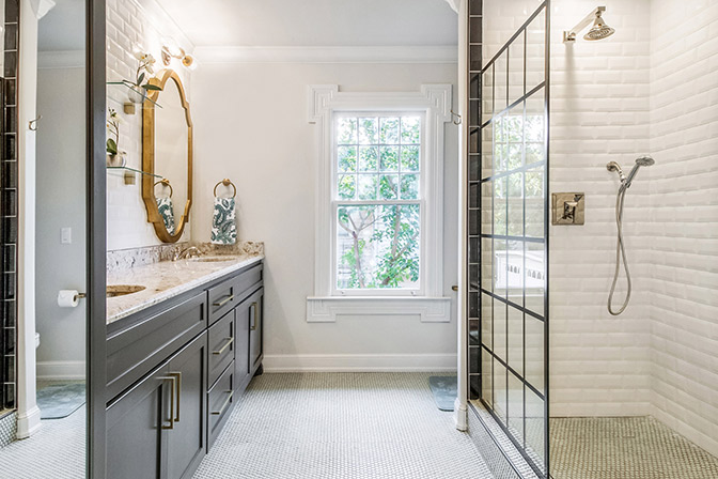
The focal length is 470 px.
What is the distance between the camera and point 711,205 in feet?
6.84

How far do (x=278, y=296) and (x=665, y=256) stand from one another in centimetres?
261

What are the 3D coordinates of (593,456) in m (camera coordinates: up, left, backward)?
(-0.99, -1.07, -2.06)

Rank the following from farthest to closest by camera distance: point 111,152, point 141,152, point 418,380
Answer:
point 418,380
point 141,152
point 111,152

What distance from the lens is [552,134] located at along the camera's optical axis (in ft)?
8.22

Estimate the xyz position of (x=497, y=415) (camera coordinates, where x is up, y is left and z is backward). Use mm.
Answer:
(-882, -696, -2292)

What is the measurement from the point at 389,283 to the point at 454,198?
85cm

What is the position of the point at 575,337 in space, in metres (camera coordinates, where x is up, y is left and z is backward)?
(-0.54, -1.19, -2.51)

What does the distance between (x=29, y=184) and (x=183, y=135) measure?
270 cm

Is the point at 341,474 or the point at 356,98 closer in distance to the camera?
the point at 341,474

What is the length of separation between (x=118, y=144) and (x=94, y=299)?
5.51 ft

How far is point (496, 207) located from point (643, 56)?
3.90 ft

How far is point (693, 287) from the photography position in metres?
2.18

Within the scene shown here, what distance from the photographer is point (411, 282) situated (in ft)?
12.3

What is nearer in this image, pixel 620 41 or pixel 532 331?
pixel 532 331

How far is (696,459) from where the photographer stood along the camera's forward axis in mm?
2025

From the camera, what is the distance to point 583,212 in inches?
98.2

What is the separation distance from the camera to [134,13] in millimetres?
2723

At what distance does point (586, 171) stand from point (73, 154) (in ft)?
7.70

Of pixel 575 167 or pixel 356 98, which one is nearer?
pixel 575 167

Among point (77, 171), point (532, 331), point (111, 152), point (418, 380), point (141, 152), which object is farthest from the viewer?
point (418, 380)

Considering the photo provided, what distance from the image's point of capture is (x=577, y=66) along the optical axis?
2483 mm

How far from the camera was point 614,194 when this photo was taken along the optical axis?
2.48 metres
